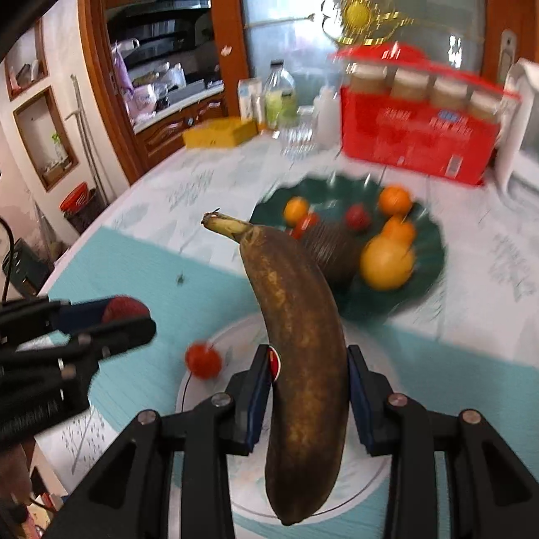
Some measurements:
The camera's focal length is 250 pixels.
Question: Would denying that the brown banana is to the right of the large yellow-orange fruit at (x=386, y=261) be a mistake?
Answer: No

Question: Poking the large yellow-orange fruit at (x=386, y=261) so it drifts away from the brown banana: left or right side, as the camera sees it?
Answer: Left

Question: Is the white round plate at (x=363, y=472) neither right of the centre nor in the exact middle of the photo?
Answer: No

